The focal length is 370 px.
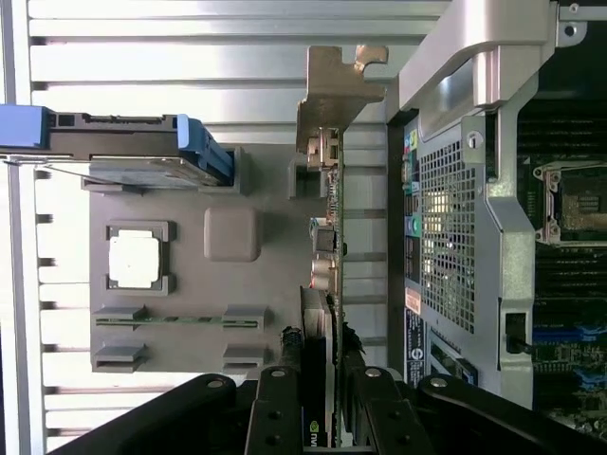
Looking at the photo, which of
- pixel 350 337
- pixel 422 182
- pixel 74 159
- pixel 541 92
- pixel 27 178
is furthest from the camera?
pixel 27 178

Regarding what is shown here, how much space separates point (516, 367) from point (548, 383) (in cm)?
20.7

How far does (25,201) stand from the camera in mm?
340

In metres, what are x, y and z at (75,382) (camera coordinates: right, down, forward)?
(-0.214, 0.142, 0.347)

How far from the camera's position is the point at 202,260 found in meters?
0.338

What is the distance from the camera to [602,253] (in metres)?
0.330

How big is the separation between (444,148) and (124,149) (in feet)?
0.629

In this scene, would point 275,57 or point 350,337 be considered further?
point 275,57

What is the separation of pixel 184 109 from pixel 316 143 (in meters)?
0.232

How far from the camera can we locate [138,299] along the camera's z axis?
0.336m

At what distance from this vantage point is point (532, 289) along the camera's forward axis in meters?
0.178

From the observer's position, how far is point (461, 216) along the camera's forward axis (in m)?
0.221

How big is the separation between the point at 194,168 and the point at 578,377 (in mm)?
373

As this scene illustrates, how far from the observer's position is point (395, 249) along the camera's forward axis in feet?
1.084

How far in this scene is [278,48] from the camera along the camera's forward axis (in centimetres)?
33.9

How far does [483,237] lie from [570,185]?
200 mm

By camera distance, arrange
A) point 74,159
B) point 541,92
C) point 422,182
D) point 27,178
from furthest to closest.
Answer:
1. point 27,178
2. point 541,92
3. point 422,182
4. point 74,159

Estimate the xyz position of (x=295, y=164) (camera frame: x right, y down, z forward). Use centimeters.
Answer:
(-0.6, -5.4, 30.1)

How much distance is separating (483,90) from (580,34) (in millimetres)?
50

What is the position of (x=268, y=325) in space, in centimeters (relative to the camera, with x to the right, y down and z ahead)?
(-3.1, 8.6, 34.3)

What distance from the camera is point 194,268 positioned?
33.8cm

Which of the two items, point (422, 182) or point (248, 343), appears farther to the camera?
point (248, 343)

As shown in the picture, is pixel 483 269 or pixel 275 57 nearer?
pixel 483 269
